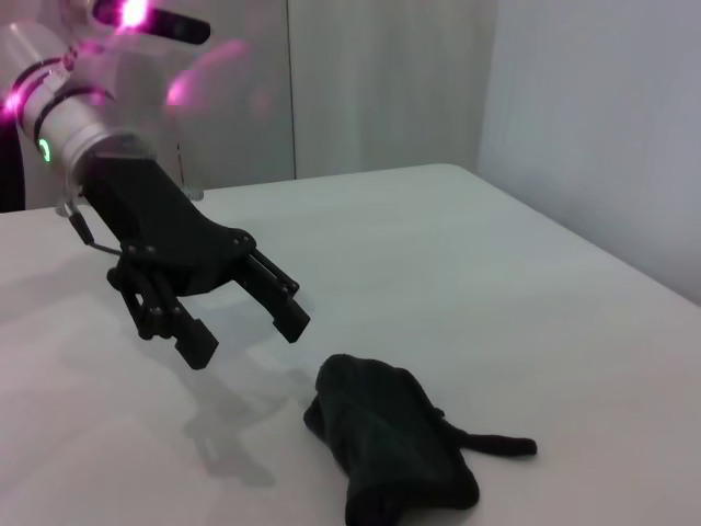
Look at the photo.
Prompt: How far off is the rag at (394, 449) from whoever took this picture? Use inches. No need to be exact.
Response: 14 in.

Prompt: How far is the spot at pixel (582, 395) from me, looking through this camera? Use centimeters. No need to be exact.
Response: 44 cm.

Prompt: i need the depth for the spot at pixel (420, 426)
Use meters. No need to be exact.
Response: 0.37 m.

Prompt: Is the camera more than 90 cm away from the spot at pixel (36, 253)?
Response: Nope.

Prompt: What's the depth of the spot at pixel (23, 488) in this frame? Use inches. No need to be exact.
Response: 14 in.

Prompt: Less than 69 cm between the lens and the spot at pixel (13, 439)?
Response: Yep.

